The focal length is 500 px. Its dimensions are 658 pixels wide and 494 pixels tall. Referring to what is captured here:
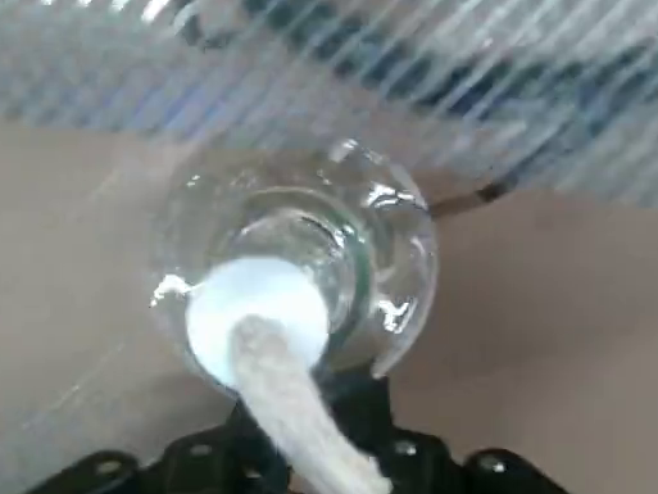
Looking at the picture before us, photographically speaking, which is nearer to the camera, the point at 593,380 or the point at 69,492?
the point at 69,492

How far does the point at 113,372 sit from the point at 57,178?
0.236 ft

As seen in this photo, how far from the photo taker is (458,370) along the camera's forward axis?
0.601 ft

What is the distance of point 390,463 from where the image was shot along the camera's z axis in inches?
3.91

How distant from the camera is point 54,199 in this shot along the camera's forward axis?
17.7 cm

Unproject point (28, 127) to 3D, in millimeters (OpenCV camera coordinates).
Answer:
(-103, -41, 174)

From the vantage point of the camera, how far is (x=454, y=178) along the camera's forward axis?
6.91 inches

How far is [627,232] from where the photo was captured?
0.581 feet

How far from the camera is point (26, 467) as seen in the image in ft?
0.62

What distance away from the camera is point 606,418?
0.608 feet

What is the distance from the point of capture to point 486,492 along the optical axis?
0.09 m

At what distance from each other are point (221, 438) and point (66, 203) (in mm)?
112

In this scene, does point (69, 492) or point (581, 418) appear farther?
point (581, 418)

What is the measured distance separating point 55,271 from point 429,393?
0.14 meters

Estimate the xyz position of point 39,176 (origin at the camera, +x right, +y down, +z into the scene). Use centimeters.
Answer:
(-10.1, -2.5, 17.6)

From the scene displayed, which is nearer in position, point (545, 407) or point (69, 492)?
point (69, 492)

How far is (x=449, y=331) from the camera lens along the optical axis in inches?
7.15

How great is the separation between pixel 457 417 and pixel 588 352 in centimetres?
5.5

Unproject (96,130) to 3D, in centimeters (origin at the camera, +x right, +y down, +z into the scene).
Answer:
(-8.0, -4.0, 17.4)

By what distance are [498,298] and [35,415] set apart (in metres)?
0.17
